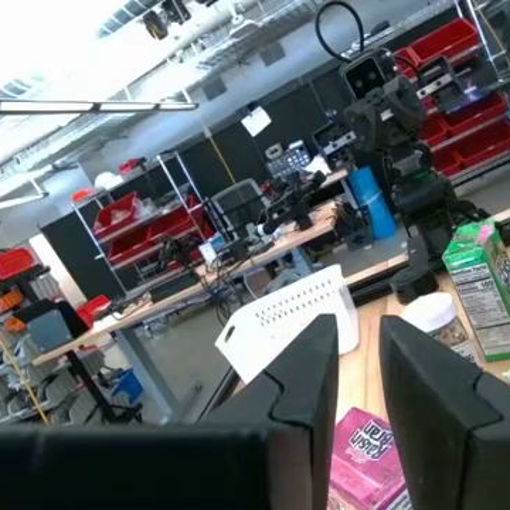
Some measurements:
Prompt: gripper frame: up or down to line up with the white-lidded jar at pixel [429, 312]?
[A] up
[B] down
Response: B

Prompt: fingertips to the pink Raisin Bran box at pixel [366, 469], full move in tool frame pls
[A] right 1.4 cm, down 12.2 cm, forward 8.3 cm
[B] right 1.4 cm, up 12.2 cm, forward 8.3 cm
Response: A

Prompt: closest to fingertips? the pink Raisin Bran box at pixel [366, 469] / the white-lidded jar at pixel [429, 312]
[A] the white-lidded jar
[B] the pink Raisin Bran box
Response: B

